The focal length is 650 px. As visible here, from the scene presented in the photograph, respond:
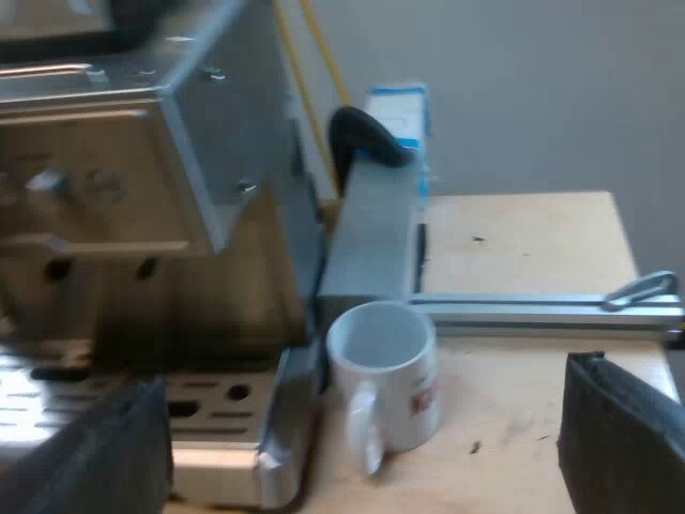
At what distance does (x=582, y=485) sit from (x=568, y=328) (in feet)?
1.69

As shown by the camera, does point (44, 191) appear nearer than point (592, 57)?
Yes

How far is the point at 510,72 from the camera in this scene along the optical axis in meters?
0.99

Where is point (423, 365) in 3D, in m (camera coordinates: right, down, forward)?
(0.051, 0.069, 0.468)

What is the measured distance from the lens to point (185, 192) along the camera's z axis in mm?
348

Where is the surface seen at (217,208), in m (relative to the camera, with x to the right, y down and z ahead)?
(-0.077, -0.035, 0.374)

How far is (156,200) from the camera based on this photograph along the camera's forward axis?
0.35m

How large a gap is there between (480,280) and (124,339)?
13.80 inches

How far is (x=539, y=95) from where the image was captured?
1005mm

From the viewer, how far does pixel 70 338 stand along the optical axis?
59.3cm

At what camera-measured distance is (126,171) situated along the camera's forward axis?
344 millimetres

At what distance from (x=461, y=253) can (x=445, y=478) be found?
0.29 meters

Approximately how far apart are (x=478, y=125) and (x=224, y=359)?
26.21 inches

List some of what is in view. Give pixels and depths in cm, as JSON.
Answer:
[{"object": "mug", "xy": [383, 369], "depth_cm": 45.5}]

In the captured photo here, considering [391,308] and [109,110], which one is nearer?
[109,110]

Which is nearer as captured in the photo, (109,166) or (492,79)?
(109,166)

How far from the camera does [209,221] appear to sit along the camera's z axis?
1.193 ft

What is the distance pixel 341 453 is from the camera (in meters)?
0.52
